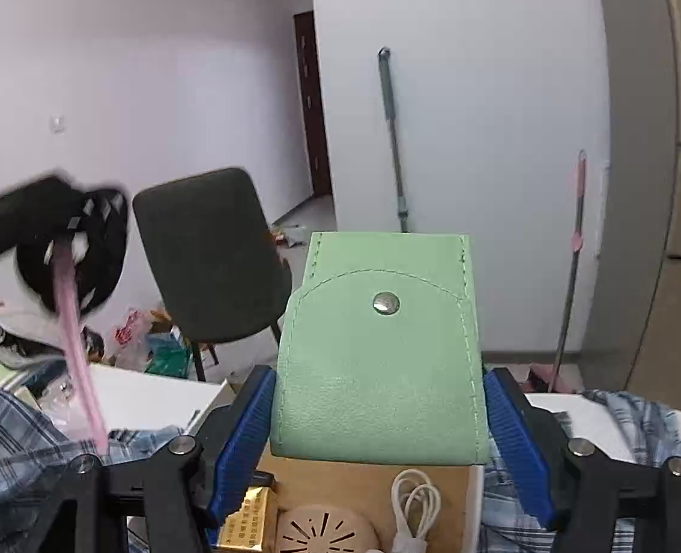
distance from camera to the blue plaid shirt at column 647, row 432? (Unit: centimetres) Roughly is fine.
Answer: approximately 23 cm
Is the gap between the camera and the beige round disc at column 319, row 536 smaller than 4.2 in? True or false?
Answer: false
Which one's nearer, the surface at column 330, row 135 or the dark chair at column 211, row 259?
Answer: the dark chair at column 211, row 259
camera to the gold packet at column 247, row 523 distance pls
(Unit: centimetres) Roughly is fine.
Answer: approximately 21 cm
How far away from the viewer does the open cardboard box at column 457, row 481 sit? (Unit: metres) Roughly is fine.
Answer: approximately 0.25 m
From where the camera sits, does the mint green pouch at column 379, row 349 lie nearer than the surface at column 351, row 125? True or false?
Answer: true
